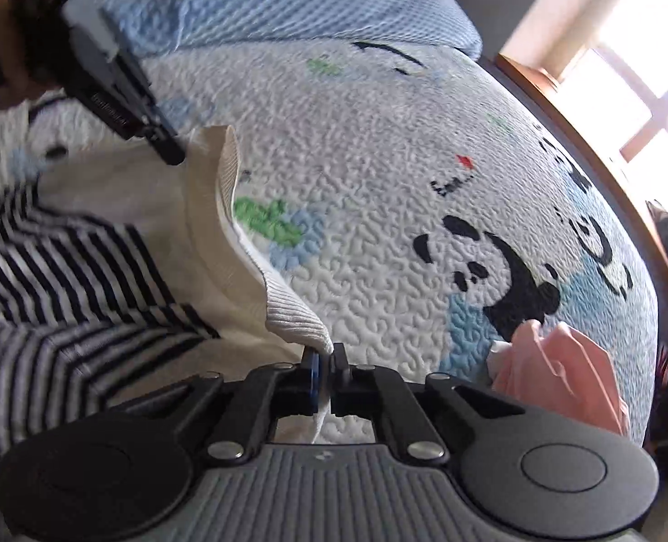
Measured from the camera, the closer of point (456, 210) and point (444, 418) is point (444, 418).
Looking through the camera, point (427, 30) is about 0.655 metres away.
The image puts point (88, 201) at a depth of 0.226 metres.
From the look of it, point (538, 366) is 0.233 metres from the camera.
